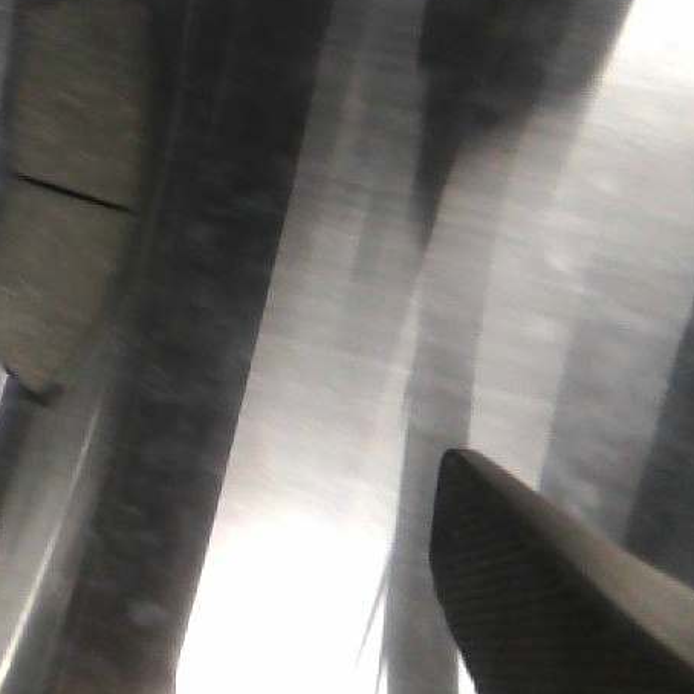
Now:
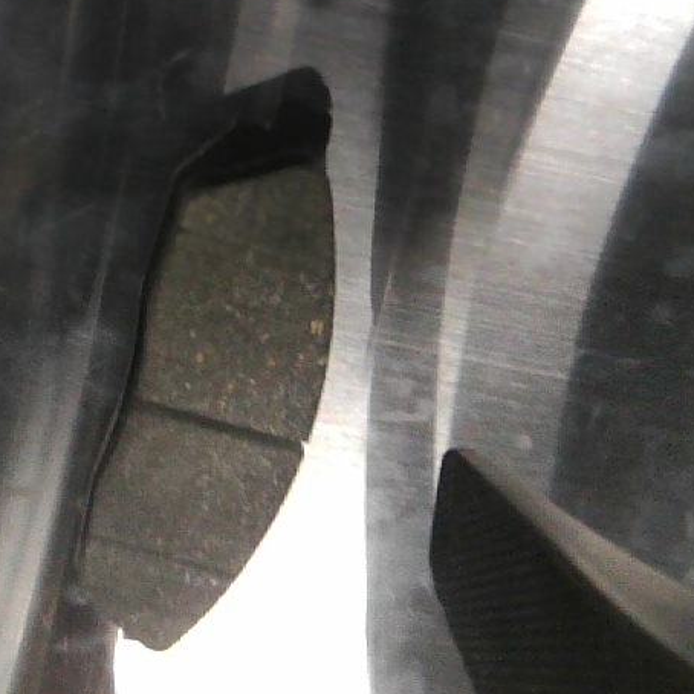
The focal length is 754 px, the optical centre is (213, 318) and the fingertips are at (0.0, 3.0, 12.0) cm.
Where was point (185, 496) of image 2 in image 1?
[52, 254]
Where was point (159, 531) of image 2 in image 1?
[36, 284]
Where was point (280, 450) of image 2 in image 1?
[119, 215]
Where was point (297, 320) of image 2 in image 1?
[118, 106]
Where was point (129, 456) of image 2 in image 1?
[9, 220]
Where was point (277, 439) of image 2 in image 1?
[115, 207]
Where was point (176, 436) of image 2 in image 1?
[40, 202]
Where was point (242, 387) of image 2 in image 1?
[84, 161]
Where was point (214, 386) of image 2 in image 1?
[64, 160]
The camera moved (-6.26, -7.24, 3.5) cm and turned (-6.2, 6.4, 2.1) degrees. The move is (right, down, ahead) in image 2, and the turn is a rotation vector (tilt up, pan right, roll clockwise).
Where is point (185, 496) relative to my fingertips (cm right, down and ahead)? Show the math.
In image 1: (52, 254)
Lens distortion: small
Corrected for the turn = (52, 254) rotated by (6.2, -6.4, -2.1) degrees = (-46, 175)
Disparity in y = 175 − 496 = -321 px
Pixels from centre = 175 − 318 = -143 px
Depth = (focal length × move down − pixels from centre × move ahead) / disparity = (754 × (-7.24) − (-143) × 3.5) / (-321) = (-5458.96 − (-500.5)) / (-321) = -4958.46 / (-321) = 15.4 cm
Right of the camera = (x − centre x) × depth / focal length = (185 − 213) × 15.4 / 754 = -0.6 cm
Down from the camera = (y − centre y) × depth / focal length = (496 − 318) × 15.4 / 754 = 3.6 cm
From the fingertips = (right, down, depth) − fingertips = (-0.6, 3.6, 15.4) − (0.0, 3.0, 12.0) = (-0.6, 0.6, 3.4) cm
Between the fingers? no
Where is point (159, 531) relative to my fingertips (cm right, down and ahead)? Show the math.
In image 1: (36, 284)
Lens distortion: small
Corrected for the turn = (36, 284) rotated by (6.2, -6.4, -2.1) degrees = (-61, 207)
Disparity in y = 207 − 531 = -324 px
Pixels from centre = 207 − 318 = -111 px
Depth = (focal length × move down − pixels from centre × move ahead) / disparity = (754 × (-7.24) − (-111) × 3.5) / (-324) = (-5458.96 − (-388.5)) / (-324) = -5070.46 / (-324) = 15.6 cm
Right of the camera = (x − centre x) × depth / focal length = (159 − 213) × 15.6 / 754 = -1.1 cm
Down from the camera = (y − centre y) × depth / focal length = (531 − 318) × 15.6 / 754 = 4.4 cm
From the fingertips = (right, down, depth) − fingertips = (-1.1, 4.4, 15.6) − (0.0, 3.0, 12.0) = (-1.1, 1.4, 3.6) cm
Between the fingers? no
